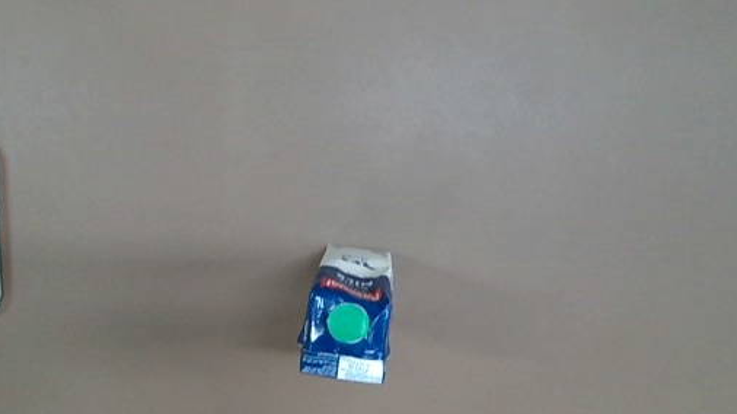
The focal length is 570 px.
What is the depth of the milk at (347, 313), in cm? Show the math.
Physical size ≈ 6.9 cm
Edges: (308, 309), (389, 319)
Size in pixels = √((389 − 308)² + (319 − 309)²) = 82 px
Depth = focal length × physical size / size in pixels = 570 × 6.9 / 82 = 48.0 cm
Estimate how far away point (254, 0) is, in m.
0.626
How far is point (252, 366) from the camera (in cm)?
68.0
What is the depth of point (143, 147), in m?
0.649
